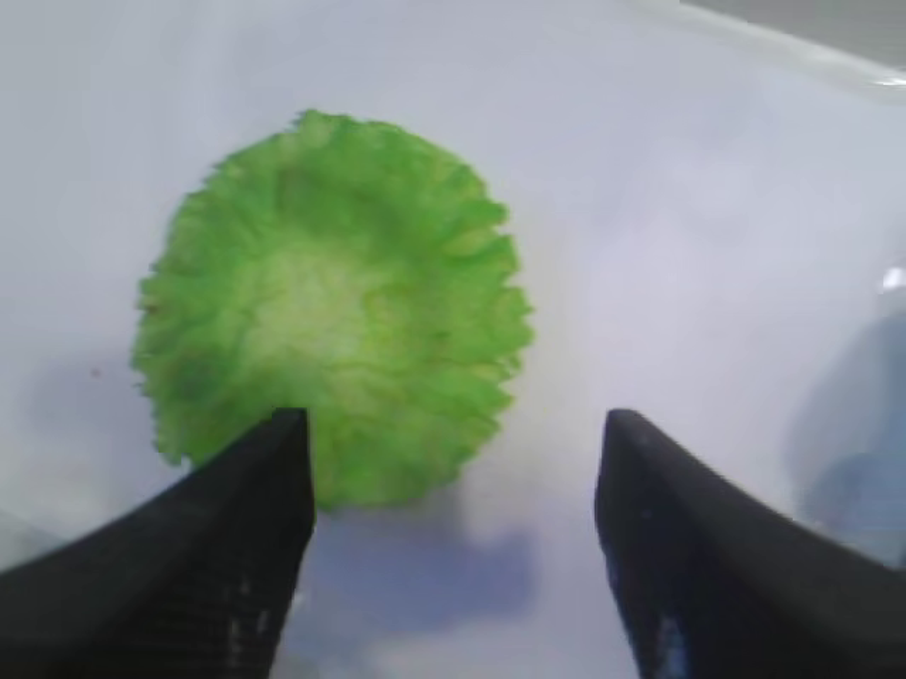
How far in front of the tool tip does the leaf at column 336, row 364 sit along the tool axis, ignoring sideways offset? ~7.7 cm
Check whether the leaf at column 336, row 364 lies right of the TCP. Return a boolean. false
